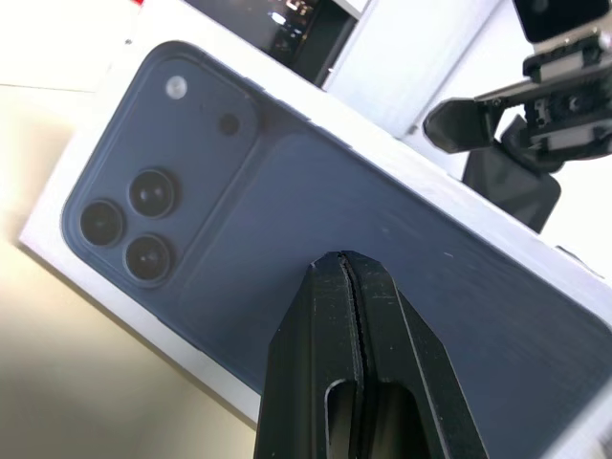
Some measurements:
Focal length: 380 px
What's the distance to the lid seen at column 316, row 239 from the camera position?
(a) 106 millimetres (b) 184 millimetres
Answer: (a) 106 millimetres
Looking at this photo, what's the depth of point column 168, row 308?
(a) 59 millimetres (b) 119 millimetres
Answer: (b) 119 millimetres
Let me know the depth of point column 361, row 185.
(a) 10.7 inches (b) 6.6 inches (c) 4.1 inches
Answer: (c) 4.1 inches
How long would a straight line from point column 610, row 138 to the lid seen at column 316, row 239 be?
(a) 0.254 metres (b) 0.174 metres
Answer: (b) 0.174 metres
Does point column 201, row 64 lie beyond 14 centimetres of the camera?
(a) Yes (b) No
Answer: (b) No
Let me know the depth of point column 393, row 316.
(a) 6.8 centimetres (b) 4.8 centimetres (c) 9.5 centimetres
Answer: (a) 6.8 centimetres
